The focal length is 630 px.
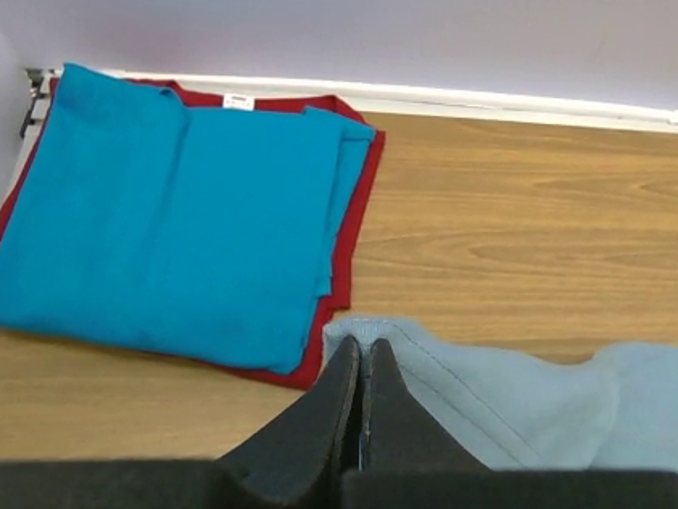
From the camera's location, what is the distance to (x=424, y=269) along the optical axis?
49.8cm

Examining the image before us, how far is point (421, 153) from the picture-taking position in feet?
1.812

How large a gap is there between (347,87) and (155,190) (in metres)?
0.205

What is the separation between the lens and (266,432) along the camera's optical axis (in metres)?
0.092

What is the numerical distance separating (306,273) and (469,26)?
0.822 feet

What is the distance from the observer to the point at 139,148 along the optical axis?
0.501 meters

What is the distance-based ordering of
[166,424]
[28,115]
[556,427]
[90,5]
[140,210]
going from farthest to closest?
[28,115]
[90,5]
[140,210]
[166,424]
[556,427]

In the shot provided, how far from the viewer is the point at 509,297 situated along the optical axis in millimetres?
487

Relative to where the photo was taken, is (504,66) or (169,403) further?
(504,66)

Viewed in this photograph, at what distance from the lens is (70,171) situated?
0.486 meters

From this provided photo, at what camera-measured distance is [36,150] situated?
20.30 inches

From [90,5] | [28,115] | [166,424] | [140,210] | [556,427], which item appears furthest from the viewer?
[28,115]

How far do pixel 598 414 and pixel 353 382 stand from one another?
321 mm

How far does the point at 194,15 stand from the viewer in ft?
1.766

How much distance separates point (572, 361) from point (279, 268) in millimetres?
231

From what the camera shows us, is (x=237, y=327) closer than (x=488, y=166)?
Yes

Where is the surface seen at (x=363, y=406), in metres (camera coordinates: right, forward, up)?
(0.004, 0.103, -0.025)

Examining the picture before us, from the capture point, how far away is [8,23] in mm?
556

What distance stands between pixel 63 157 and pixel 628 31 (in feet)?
1.526

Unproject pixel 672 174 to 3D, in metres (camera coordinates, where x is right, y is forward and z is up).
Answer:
(0.303, 0.550, 0.073)

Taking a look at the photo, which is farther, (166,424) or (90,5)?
(90,5)

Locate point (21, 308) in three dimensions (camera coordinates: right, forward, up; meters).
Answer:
(-0.213, 0.441, -0.037)

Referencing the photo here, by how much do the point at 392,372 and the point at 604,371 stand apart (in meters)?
0.328
